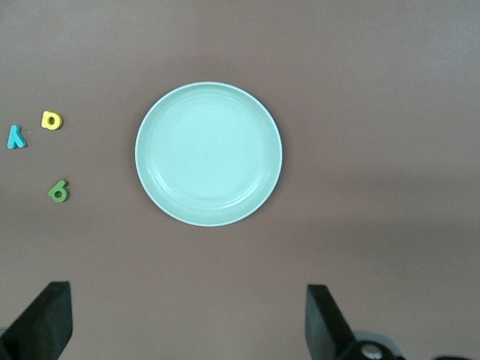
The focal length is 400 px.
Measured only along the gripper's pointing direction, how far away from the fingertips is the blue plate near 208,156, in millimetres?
The blue plate near 208,156: 399 mm.
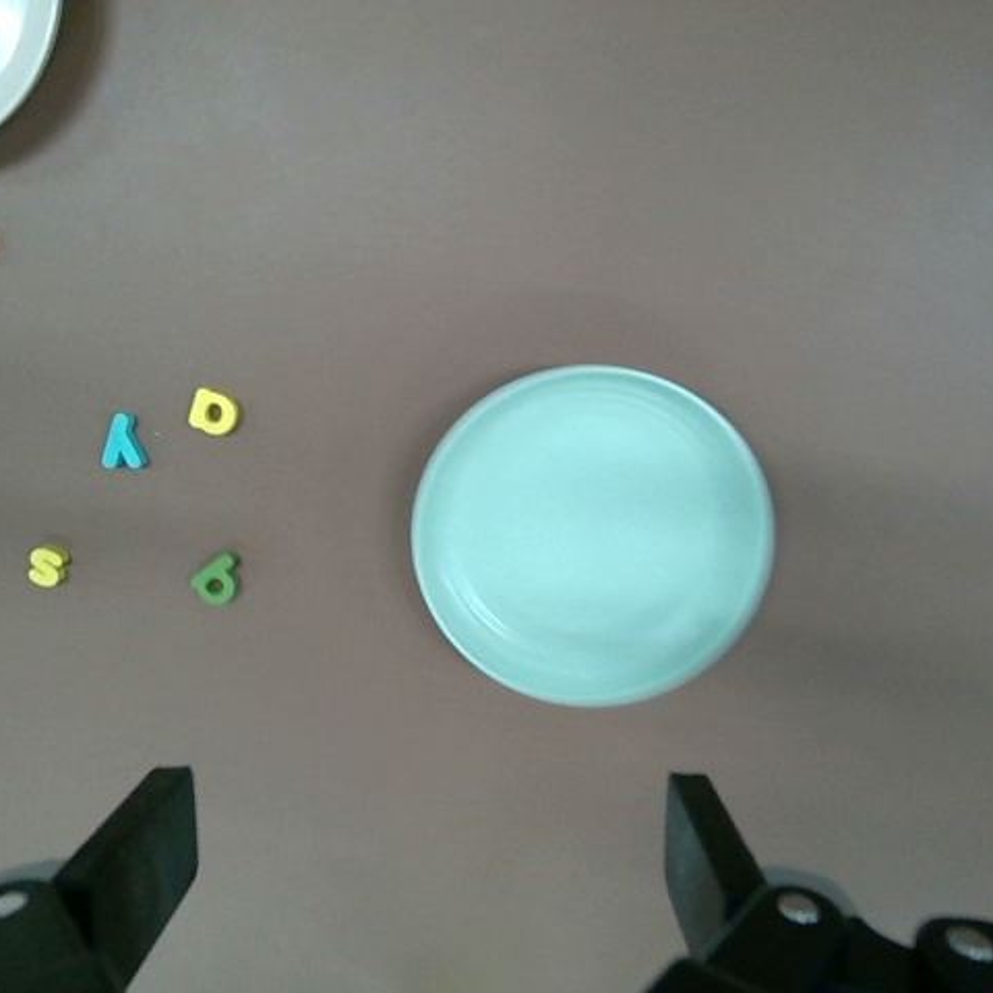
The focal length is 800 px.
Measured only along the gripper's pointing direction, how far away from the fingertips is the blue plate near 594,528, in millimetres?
The blue plate near 594,528: 306 mm.
